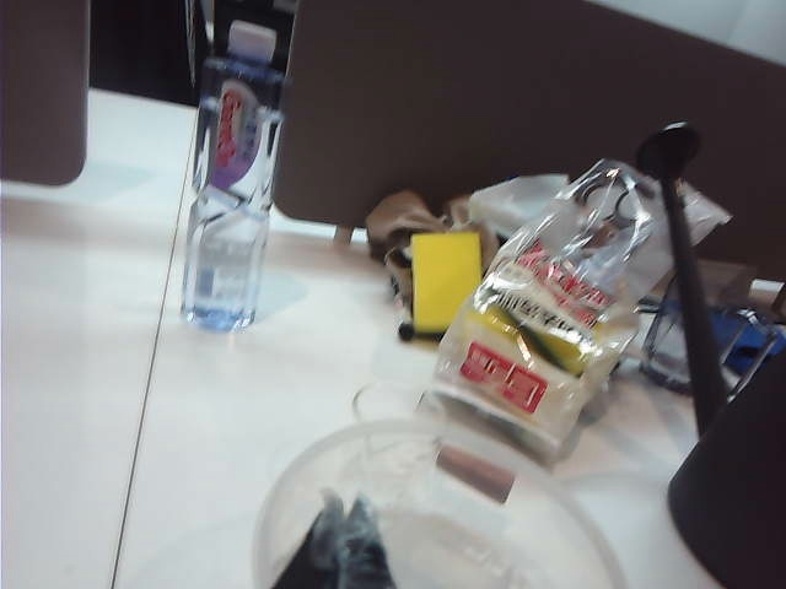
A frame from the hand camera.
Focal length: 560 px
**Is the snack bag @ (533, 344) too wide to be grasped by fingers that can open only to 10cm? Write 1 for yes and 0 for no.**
1

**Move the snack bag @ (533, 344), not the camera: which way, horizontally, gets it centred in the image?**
Left.

